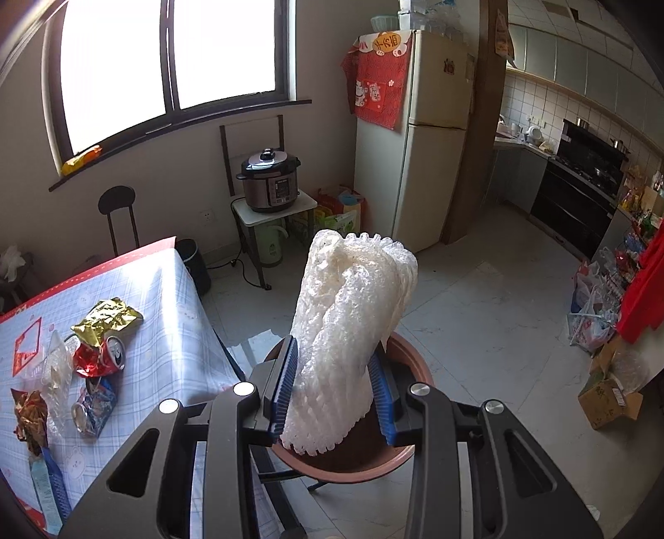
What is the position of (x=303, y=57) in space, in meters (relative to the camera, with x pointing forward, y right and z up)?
(1.059, -0.152, 1.254)

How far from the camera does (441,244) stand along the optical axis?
70.62 inches

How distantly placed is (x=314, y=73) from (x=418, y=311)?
1.513 m

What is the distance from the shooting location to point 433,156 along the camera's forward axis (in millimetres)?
1200

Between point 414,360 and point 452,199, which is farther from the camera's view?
point 452,199

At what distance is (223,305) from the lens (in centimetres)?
133.8

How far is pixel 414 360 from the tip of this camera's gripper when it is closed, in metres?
0.290

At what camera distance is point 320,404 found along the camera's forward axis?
10.8 centimetres

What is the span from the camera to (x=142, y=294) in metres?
0.416

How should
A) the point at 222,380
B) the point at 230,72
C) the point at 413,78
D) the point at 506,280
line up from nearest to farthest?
the point at 222,380 → the point at 413,78 → the point at 230,72 → the point at 506,280

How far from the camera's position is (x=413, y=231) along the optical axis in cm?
153.1

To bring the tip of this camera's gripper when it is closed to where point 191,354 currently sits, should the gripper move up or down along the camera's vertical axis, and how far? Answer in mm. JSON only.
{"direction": "down", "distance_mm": 74}

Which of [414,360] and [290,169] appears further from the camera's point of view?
[290,169]

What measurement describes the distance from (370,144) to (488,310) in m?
1.214

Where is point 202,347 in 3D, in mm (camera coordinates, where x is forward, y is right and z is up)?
(344, -195, -109)

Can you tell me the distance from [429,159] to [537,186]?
1.890 m

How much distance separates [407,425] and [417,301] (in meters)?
1.409

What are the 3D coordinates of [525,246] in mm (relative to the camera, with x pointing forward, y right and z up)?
(1844, 1799, 268)

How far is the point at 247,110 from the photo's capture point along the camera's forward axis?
1130 millimetres

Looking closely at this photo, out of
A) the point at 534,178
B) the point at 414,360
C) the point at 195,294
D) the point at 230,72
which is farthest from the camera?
the point at 534,178

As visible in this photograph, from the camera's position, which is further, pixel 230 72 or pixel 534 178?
pixel 534 178

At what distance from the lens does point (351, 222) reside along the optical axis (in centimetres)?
157.8

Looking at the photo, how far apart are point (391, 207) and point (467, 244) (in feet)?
2.756

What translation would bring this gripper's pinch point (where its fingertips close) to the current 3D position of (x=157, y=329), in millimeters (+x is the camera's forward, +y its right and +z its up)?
(205, -276, -49)

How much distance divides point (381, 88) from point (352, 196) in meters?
0.721

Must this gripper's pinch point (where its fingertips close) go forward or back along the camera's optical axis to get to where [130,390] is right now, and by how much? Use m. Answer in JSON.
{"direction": "forward", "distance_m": 0.142}

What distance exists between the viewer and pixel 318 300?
0.117 metres
